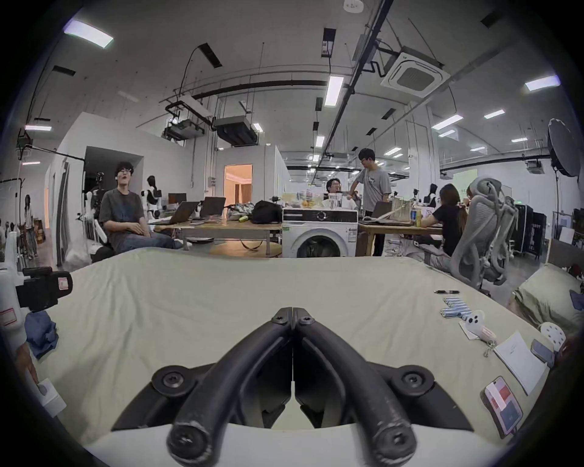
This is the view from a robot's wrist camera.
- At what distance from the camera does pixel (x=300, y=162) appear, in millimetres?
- 8392 millimetres.
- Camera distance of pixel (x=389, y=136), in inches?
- 246 inches.
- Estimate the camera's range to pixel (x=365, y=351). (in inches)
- 12 inches.
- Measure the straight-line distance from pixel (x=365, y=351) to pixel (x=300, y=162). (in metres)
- 9.00 metres.
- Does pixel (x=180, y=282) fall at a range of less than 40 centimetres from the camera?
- No.
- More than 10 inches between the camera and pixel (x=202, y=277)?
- Yes.
